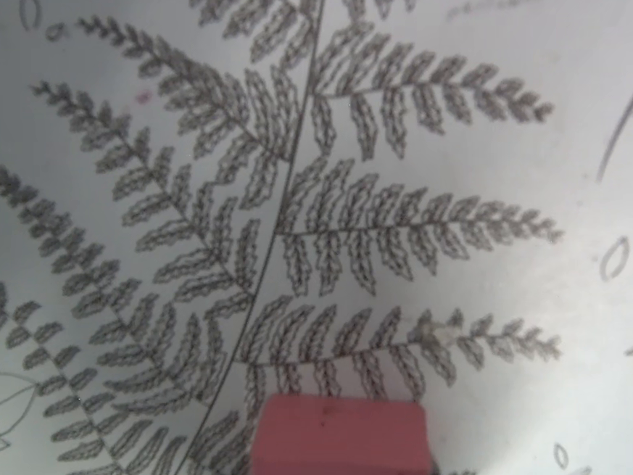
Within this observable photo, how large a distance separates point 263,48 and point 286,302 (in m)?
0.039

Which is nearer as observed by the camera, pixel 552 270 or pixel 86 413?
pixel 552 270

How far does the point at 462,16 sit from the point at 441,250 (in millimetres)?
33

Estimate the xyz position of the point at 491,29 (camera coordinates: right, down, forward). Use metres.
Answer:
(0.025, -0.027, 0.067)

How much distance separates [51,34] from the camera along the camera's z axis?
0.074m

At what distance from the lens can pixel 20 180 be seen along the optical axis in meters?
0.083

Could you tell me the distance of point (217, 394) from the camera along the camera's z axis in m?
0.094

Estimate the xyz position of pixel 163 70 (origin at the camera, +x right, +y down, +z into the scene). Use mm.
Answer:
(-23, -24, 74)

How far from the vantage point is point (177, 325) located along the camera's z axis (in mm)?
89

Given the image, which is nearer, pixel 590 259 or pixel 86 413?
pixel 590 259

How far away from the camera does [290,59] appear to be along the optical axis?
72 millimetres

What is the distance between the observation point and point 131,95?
76mm

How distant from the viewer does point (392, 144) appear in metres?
0.074

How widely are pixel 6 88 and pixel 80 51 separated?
0.014 m

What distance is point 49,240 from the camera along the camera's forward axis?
0.086 m

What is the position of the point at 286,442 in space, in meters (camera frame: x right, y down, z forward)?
(-0.005, 0.031, 0.079)

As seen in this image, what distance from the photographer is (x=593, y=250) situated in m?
0.076

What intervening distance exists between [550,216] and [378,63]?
3.4cm

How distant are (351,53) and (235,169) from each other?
0.024 metres
